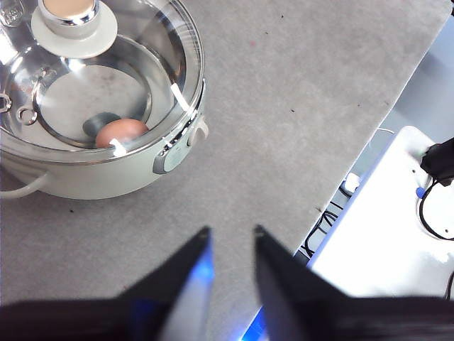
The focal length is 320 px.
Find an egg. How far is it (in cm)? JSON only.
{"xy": [123, 131], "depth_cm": 33.8}
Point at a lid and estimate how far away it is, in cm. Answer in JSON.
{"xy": [93, 69], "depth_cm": 42.8}
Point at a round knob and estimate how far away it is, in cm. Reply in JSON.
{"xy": [73, 19], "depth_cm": 25.8}
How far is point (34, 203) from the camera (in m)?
0.383
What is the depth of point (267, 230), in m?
0.438
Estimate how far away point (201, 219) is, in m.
0.423
